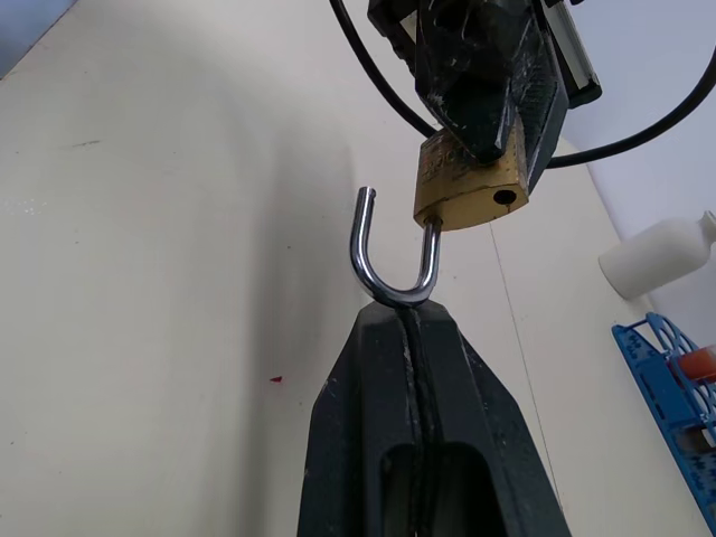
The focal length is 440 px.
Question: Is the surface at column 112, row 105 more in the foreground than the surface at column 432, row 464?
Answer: nope

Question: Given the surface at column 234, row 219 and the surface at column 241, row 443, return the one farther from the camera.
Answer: The surface at column 234, row 219, it's more distant.

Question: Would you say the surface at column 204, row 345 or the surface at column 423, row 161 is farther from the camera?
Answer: I'd go with the surface at column 204, row 345.

